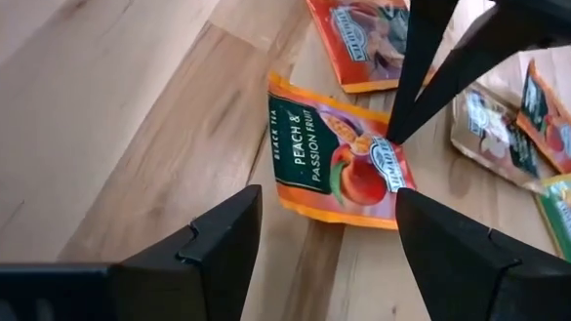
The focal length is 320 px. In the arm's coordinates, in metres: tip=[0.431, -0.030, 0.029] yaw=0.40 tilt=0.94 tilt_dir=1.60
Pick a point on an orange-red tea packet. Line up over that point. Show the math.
Orange-red tea packet: pixel (341, 169)
Going straight down, the gripper lands at: (315, 215)
Error right in the image ≈ 0.011 m
Error up in the image ≈ 0.020 m
Image right, in the arm's axes = (cos(yaw), sin(yaw)) = (cos(0.40), sin(0.40)) = (0.921, 0.389)
Image up, in the arm's axes = (-sin(yaw), cos(yaw)) = (-0.389, 0.921)
Move = error right * image right + error up * image up = 0.011 * (0.921, 0.389) + 0.020 * (-0.389, 0.921) = (0.002, 0.023) m
Target = tip + move = (0.431, -0.030) + (0.002, 0.023) = (0.433, -0.007) m
Distance to move = sqrt(0.002^2 + 0.023^2) = 0.023 m
Lined up to begin with (within 0.02 m)? 0.023 >= 0.02, so no
